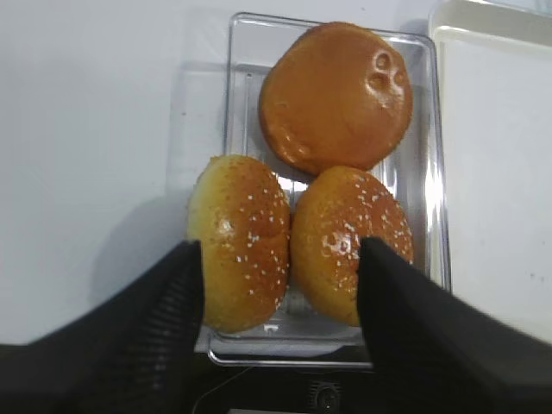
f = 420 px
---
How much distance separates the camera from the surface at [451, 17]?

around 32 centimetres

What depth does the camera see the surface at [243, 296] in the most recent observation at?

around 20 centimetres

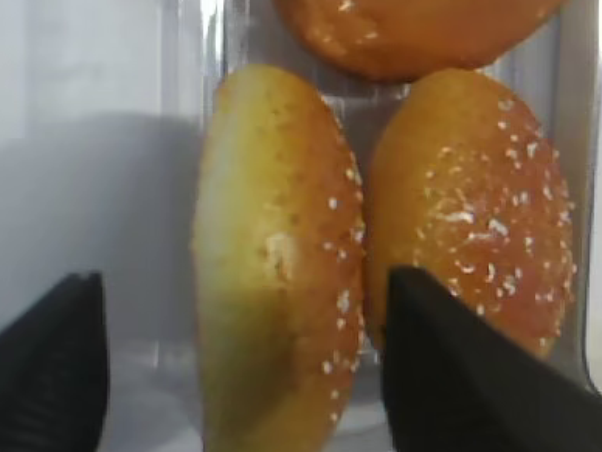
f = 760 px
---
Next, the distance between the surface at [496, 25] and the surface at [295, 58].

around 6 centimetres

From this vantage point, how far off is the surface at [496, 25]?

around 21 centimetres

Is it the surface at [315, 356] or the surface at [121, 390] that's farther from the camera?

the surface at [121, 390]

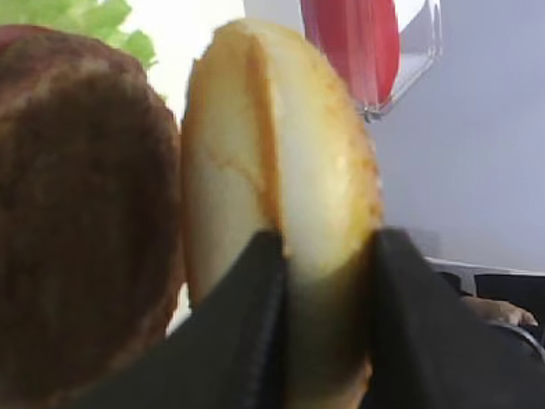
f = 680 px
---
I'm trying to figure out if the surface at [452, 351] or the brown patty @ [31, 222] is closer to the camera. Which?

the surface at [452, 351]

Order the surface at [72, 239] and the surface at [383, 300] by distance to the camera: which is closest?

the surface at [383, 300]

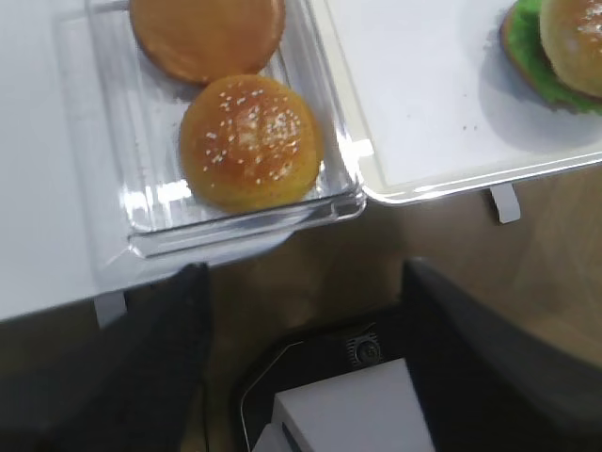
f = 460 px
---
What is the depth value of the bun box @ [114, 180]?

around 30 centimetres

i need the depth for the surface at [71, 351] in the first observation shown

around 6 centimetres

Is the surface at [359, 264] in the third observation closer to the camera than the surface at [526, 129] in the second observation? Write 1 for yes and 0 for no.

1

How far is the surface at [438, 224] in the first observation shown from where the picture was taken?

around 28 centimetres

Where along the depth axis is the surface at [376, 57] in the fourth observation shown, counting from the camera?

around 34 centimetres

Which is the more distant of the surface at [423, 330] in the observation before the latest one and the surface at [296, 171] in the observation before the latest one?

the surface at [296, 171] in the observation before the latest one

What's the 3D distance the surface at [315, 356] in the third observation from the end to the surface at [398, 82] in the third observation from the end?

around 11 centimetres

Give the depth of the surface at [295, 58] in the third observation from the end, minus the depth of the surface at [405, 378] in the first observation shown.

14 centimetres

